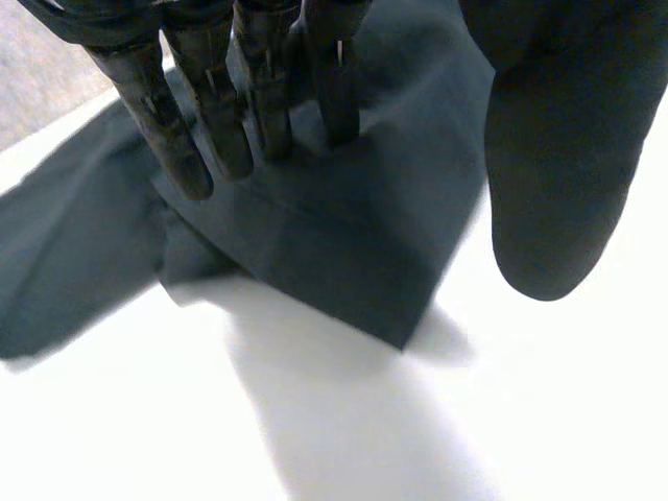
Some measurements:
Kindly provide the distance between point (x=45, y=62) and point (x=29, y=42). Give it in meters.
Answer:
About 0.029 meters
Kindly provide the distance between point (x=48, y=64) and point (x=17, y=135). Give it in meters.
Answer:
About 0.123 meters
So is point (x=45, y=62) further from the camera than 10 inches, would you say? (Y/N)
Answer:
Y
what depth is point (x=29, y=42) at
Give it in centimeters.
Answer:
About 60.7 centimeters
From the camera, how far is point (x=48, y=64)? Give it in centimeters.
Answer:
About 63.0 centimeters
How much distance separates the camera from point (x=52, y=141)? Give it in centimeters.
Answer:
About 58.1 centimeters
